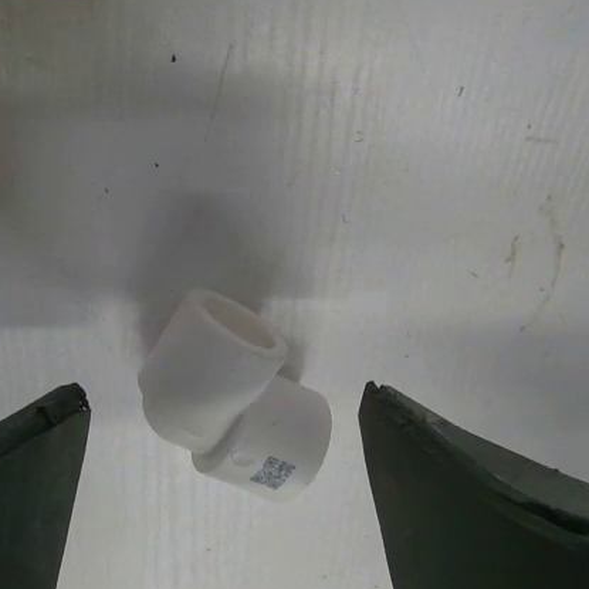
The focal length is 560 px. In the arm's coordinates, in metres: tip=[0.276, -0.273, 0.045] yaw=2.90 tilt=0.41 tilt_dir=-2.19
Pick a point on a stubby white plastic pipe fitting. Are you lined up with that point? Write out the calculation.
Stubby white plastic pipe fitting: pixel (253, 429)
Where the gripper would land: (223, 394)
Error right in the image ≈ 0.008 m
Error up in the image ≈ -0.011 m
Image right, in the arm's axes = (cos(yaw), sin(yaw)) = (cos(2.90), sin(2.90)) = (-0.971, 0.239)
Image up, in the arm's axes = (-sin(yaw), cos(yaw)) = (-0.239, -0.971)
Move = error right × image right + error up × image up = 0.008 × (-0.971, 0.239) + (-0.011) × (-0.239, -0.971) = (-0.005, 0.013) m
Goal = tip + move = (0.276, -0.273) + (-0.005, 0.013) = (0.271, -0.260) m
Distance to move = √((-0.005)² + 0.013²) = 0.014 m
Lined up (within 0.02 m)? 0.014 < 0.02, so yes
